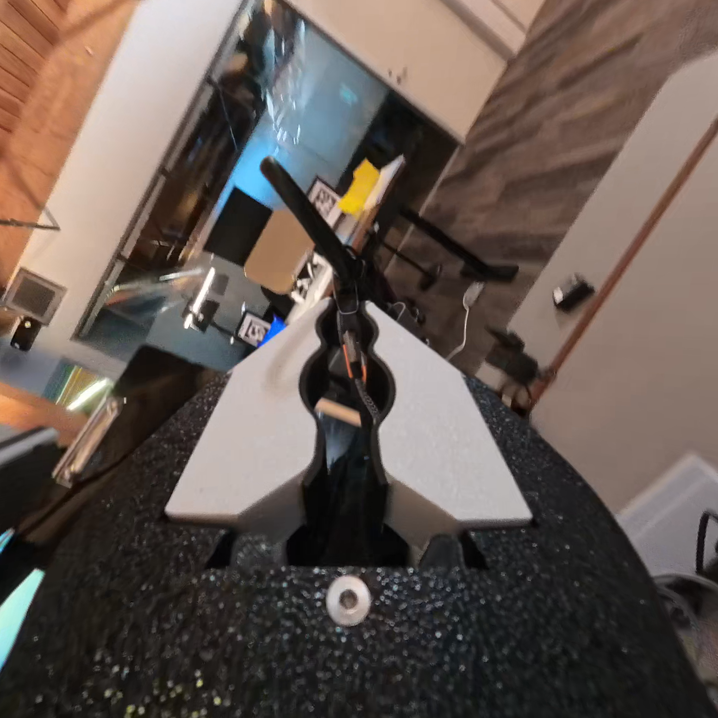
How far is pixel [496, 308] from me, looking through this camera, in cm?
206.8

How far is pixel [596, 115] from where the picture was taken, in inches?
81.8

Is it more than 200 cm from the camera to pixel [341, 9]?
Yes

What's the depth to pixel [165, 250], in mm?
3624

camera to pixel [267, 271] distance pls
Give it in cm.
168.3

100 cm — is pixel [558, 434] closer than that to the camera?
Yes

